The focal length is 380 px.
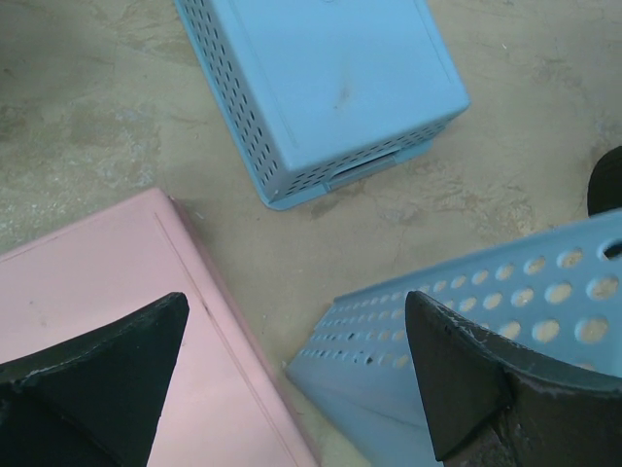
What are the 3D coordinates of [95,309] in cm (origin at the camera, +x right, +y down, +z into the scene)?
(-13.8, 4.6, 23.5)

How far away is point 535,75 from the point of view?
484mm

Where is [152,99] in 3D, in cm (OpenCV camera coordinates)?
(-15.1, -12.6, 34.5)

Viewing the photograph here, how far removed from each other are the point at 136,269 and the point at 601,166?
0.549 metres

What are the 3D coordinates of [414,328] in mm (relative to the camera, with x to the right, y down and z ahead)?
(35, 32, 133)

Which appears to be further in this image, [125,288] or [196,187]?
[196,187]

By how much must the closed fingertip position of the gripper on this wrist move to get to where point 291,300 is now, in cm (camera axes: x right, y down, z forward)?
(-1.5, 3.5, 20.9)

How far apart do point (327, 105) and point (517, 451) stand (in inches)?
10.77

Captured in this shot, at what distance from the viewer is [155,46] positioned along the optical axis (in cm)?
35.2

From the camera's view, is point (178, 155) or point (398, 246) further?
point (398, 246)

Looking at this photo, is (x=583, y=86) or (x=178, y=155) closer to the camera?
(x=178, y=155)

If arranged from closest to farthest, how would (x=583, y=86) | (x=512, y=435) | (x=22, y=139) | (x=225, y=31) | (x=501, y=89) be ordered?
(x=512, y=435) → (x=225, y=31) → (x=22, y=139) → (x=501, y=89) → (x=583, y=86)

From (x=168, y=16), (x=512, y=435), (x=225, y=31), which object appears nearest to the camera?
(x=512, y=435)

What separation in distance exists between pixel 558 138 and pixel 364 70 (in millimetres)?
318

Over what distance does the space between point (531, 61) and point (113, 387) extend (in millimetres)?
576

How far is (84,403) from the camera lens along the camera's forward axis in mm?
82

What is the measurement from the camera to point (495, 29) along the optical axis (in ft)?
1.558

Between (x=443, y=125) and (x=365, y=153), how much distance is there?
94 mm

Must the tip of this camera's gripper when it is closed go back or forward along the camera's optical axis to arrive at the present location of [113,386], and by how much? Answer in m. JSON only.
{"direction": "back", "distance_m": 0.055}

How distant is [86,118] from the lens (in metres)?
0.327

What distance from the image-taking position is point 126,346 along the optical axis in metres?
0.100

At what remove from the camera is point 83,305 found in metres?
0.233

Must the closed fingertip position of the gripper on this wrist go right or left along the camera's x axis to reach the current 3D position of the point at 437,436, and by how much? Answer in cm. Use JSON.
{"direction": "right", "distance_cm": 4.4}

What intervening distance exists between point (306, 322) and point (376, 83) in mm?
222

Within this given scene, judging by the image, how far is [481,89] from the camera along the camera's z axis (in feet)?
1.494

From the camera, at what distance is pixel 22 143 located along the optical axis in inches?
12.22

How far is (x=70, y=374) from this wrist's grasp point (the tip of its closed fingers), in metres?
0.083
